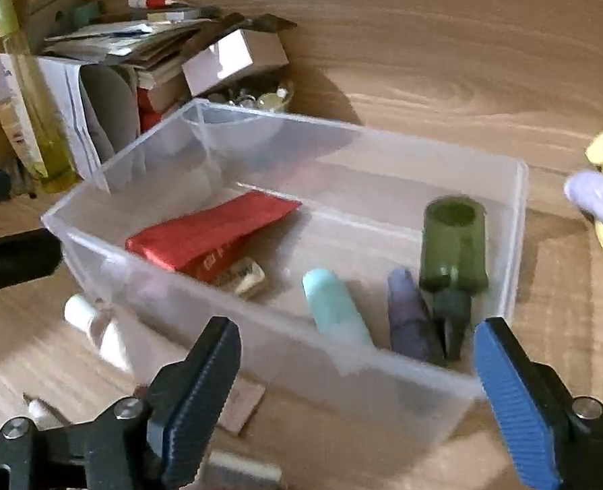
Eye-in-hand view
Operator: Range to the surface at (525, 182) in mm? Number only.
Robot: 215
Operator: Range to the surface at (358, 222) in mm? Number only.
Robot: 312
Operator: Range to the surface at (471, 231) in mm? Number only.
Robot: 229
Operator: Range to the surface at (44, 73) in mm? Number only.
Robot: 321
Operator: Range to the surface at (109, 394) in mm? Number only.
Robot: 223
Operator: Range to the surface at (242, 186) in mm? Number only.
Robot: 357
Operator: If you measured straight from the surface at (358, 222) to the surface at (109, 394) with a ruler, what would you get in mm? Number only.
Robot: 213
